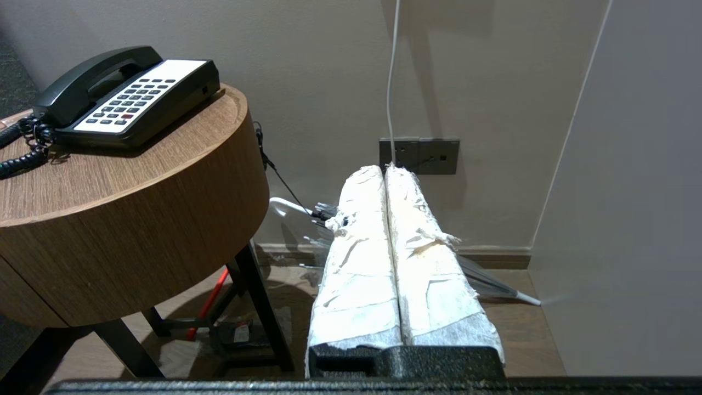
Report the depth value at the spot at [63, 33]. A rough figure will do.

67 centimeters.

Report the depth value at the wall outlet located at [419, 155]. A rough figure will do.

78 centimeters.

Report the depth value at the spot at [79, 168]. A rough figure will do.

40 centimeters.

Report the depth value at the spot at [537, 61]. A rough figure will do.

64 centimeters.

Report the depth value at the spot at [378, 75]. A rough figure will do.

68 centimeters.

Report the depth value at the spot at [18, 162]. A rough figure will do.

40 centimeters.

